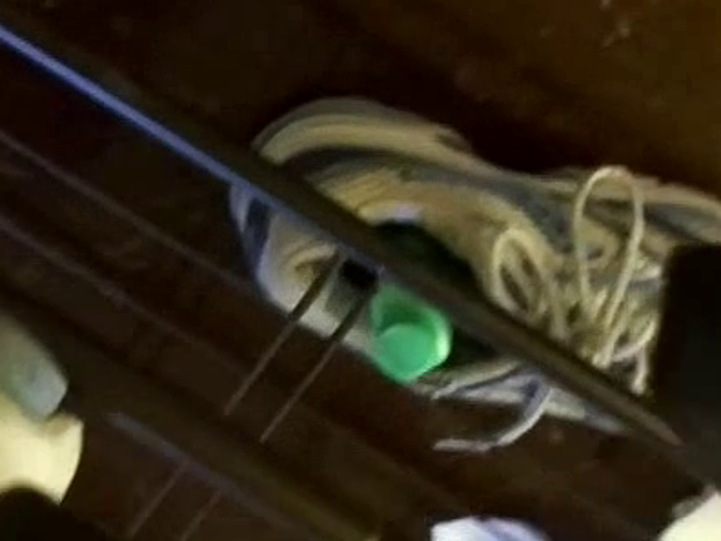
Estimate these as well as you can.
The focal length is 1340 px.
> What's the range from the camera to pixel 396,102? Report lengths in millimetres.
624 millimetres
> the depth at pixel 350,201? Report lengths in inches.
21.9 inches
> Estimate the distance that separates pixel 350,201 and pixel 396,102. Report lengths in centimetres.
8.6 centimetres
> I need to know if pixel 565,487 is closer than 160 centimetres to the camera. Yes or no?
yes
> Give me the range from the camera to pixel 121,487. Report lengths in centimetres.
71.8 centimetres
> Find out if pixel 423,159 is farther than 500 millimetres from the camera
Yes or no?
yes
